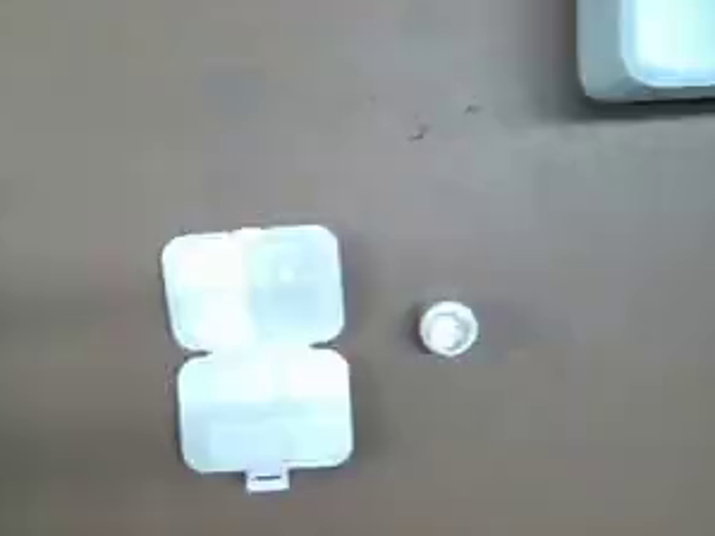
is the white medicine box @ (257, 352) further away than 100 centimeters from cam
no

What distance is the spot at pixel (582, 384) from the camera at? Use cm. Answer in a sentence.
In this image, the depth of the spot at pixel (582, 384) is roughly 60.5 centimeters.

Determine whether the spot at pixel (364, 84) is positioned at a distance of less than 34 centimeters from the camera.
no

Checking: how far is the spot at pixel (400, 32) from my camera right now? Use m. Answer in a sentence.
The depth of the spot at pixel (400, 32) is 0.589 meters.

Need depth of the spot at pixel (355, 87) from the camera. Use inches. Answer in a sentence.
The camera is separated from the spot at pixel (355, 87) by 23.3 inches.

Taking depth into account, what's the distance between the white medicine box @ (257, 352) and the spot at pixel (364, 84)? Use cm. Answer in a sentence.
The segment joining the white medicine box @ (257, 352) and the spot at pixel (364, 84) has a length of 18.0 centimeters.

